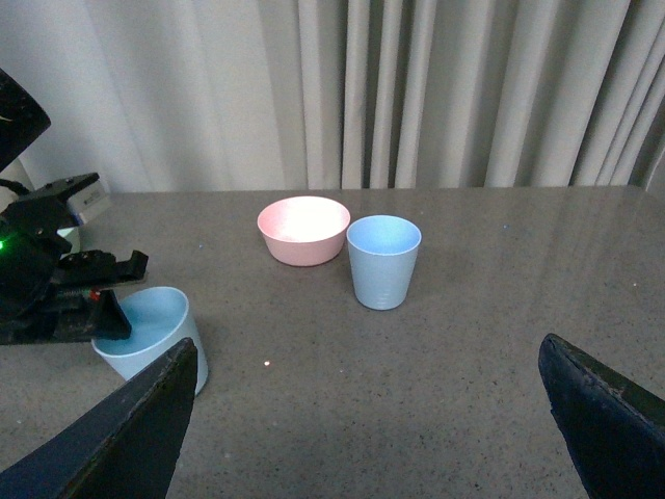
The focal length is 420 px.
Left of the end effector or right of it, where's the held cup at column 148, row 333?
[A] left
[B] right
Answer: [A]
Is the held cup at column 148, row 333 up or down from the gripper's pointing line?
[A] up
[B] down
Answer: [B]
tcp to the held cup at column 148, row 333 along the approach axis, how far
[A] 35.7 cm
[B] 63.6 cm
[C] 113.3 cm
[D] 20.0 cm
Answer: [D]
